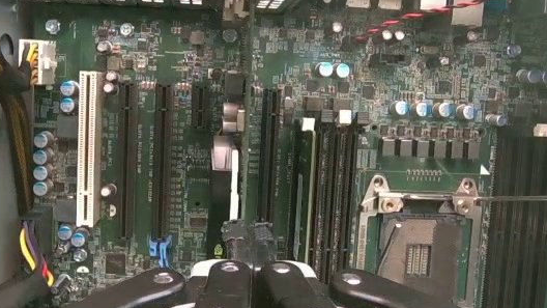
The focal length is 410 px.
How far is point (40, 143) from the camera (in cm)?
22.7
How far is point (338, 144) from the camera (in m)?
0.24
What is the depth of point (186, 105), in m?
0.24
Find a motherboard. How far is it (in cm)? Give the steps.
Location: (364, 133)
Opposite edges: (34, 141), (495, 149)
Size in pixels = sqrt((495 - 34)^2 + (149 - 141)^2) = 461 px
Physical size ≈ 27.3 cm
Distance = focal length * physical size / size in pixels = 410 * 27.3 / 461 = 24.3 cm
